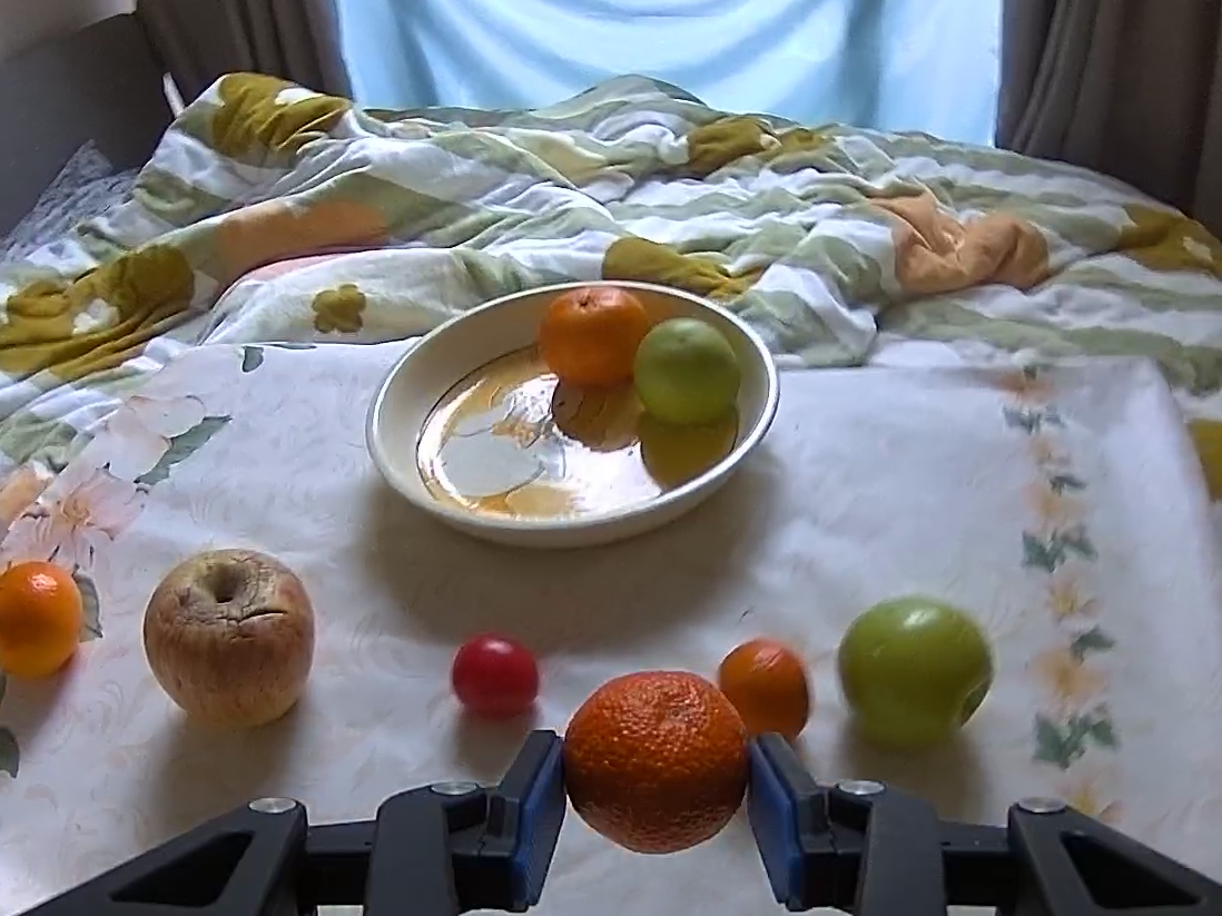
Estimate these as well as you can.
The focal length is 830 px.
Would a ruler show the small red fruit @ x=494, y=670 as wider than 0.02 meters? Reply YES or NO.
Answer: YES
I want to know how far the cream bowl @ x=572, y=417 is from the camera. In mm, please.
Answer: I'd estimate 410 millimeters.
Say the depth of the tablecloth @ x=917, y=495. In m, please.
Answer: It's about 0.37 meters away.
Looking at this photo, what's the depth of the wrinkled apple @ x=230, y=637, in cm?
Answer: It's about 27 centimeters away.
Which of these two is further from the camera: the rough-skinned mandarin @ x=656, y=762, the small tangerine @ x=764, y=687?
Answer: It's the small tangerine.
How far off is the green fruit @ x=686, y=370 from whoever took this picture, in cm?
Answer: Depth: 37 centimeters.
